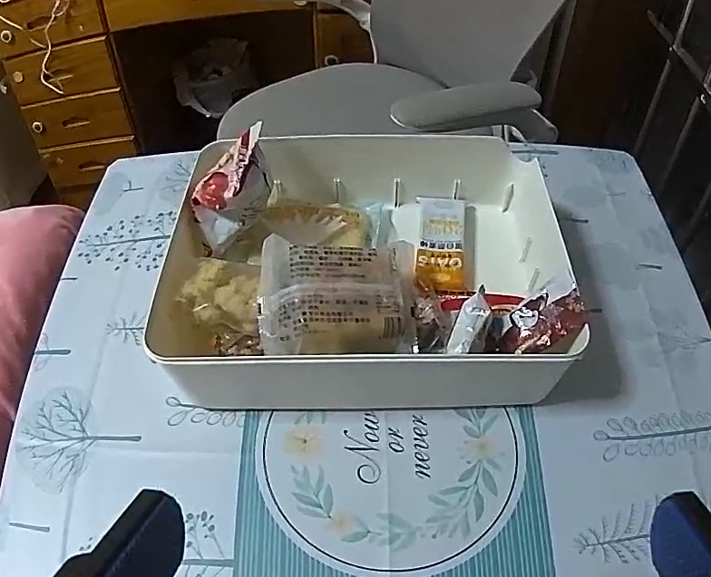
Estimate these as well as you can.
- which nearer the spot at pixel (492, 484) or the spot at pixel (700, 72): the spot at pixel (492, 484)
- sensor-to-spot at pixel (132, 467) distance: 40 cm
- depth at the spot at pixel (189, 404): 44 cm
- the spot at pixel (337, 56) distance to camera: 131 cm
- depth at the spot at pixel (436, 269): 50 cm
